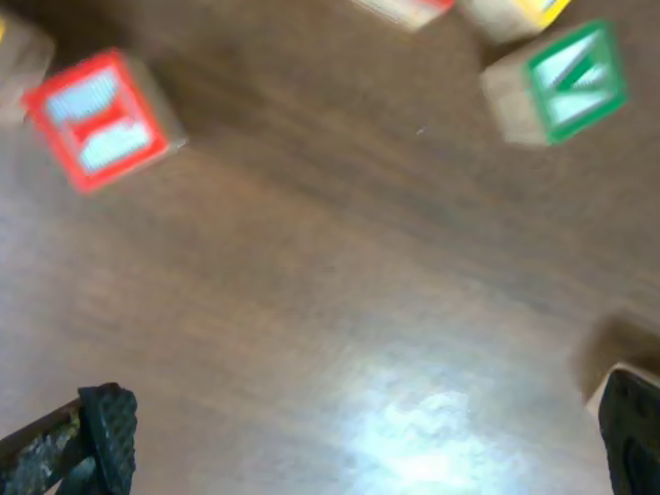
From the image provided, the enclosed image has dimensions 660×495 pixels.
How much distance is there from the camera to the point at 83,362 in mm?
184

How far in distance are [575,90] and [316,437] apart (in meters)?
0.177

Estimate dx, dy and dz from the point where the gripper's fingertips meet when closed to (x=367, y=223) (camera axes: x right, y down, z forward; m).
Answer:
(0.011, -0.044, 0.085)

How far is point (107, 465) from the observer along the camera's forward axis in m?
0.084

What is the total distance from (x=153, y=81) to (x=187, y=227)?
5.2cm

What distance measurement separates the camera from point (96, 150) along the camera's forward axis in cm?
13.3

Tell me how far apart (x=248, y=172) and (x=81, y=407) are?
107 millimetres

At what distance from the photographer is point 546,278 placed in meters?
0.195

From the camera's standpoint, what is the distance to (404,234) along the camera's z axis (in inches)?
7.19

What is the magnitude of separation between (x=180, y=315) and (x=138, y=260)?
0.027m

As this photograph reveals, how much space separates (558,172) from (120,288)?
0.602 ft

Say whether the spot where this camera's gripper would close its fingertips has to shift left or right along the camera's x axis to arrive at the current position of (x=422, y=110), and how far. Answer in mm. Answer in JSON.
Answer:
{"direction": "right", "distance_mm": 31}

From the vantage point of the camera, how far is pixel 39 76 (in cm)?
14.9

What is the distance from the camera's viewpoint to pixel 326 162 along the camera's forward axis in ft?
0.562

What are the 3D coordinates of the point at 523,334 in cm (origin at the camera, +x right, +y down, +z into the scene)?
(9.0, 4.1, 20.3)

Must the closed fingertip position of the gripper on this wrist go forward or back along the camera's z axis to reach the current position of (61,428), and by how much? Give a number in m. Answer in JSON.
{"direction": "back", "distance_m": 0.021}

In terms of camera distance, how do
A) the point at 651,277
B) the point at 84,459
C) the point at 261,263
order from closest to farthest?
1. the point at 84,459
2. the point at 261,263
3. the point at 651,277

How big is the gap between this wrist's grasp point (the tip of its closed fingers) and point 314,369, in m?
0.103

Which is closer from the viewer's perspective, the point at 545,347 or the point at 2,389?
the point at 2,389

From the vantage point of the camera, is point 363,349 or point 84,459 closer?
point 84,459

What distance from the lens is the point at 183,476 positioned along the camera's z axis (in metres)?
0.205

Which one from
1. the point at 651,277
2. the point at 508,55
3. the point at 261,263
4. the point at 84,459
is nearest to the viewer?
the point at 84,459

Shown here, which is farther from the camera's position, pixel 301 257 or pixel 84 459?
pixel 301 257

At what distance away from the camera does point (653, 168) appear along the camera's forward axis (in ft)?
0.611

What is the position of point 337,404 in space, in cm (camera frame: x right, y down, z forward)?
(0.4, 7.1, 20.2)

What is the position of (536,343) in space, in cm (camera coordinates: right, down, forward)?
(9.8, 4.5, 20.5)

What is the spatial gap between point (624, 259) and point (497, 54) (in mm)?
111
